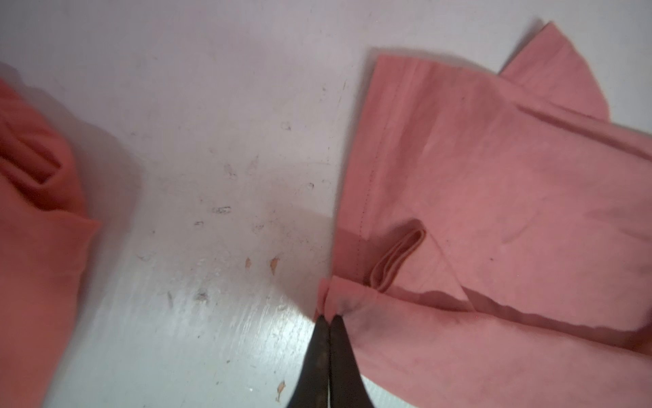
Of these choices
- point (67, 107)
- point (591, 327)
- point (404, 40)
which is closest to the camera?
point (67, 107)

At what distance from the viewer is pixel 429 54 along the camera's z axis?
0.388 feet

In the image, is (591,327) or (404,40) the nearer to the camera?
(404,40)

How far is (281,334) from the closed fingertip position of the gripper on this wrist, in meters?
0.04

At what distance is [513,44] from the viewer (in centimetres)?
12.8

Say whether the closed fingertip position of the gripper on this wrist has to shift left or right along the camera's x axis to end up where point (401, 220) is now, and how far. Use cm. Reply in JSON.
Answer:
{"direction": "right", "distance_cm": 3.8}

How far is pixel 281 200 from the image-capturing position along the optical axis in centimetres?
11.2

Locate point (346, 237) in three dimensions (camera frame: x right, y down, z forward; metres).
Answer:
(0.010, 0.018, 0.117)

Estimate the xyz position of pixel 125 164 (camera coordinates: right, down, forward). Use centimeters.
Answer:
(-8.6, -1.4, 9.7)

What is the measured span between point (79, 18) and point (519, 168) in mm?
203

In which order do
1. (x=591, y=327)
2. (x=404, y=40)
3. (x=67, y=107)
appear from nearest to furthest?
1. (x=67, y=107)
2. (x=404, y=40)
3. (x=591, y=327)

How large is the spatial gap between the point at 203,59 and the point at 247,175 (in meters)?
0.05

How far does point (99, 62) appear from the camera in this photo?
9.2 cm

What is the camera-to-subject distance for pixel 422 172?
4.35 inches

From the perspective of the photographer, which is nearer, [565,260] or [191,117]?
[191,117]

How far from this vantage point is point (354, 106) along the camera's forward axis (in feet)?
0.37

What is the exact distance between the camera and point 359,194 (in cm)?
11.5

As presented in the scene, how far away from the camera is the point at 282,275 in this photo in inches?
4.54

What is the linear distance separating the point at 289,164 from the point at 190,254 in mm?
60

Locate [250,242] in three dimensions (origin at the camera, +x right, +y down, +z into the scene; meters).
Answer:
(-0.038, 0.019, 0.111)

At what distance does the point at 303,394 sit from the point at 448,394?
0.368 ft

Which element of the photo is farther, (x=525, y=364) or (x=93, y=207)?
(x=525, y=364)

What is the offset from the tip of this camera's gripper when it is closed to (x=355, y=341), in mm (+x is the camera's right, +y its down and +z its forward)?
(15, 15, 20)

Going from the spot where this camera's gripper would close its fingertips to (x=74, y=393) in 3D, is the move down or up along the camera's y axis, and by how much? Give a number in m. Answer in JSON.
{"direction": "down", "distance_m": 0.028}

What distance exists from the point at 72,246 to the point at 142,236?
0.080ft

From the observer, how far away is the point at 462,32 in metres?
0.12

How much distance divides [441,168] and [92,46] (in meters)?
0.16
